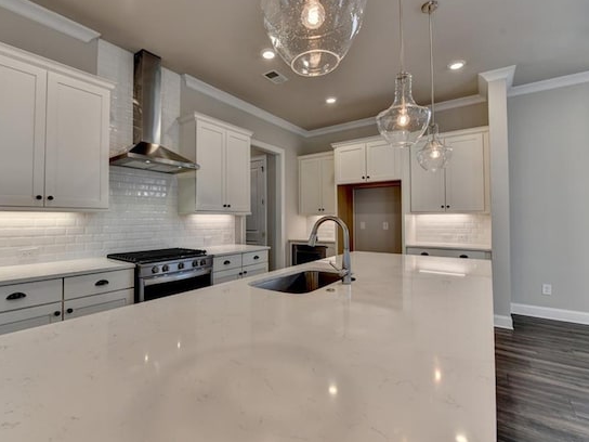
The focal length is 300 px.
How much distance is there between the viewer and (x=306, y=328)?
1.00 metres

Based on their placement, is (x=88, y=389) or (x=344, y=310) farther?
(x=344, y=310)

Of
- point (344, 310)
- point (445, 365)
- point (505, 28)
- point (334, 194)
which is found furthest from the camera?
point (334, 194)

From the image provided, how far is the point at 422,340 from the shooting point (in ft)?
2.98

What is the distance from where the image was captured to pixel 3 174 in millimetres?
1961

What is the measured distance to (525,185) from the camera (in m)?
3.88

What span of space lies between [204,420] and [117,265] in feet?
6.83

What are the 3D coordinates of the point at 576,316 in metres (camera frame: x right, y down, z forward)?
(3.33, 1.13, 3.61)

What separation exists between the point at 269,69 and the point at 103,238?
8.03 ft

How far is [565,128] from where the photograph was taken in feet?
12.0

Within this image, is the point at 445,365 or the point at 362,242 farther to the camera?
the point at 362,242

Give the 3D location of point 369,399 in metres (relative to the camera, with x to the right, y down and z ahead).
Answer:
(0.15, 0.35, 0.60)

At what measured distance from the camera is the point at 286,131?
5200 mm

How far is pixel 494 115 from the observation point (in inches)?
139

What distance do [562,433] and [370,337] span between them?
1.82 metres

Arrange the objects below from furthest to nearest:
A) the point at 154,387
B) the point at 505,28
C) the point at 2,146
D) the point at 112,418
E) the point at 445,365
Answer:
the point at 505,28 → the point at 2,146 → the point at 445,365 → the point at 154,387 → the point at 112,418

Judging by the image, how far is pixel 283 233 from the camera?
494cm

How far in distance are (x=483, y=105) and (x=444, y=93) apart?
57 centimetres

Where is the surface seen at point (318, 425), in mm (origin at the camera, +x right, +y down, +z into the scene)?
(42, 353, 524)

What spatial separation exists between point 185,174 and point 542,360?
12.7ft

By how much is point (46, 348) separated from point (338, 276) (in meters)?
1.55

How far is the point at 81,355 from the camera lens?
79 cm

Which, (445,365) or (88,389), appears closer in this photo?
(88,389)
